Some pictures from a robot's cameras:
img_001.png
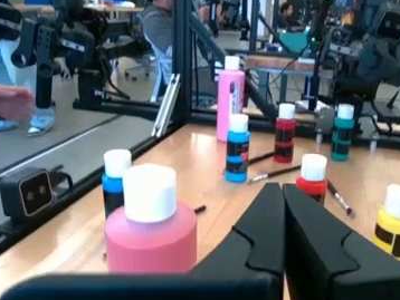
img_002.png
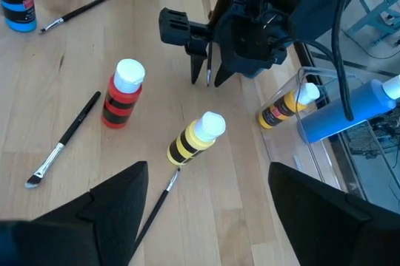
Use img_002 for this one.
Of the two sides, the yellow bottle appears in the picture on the right.
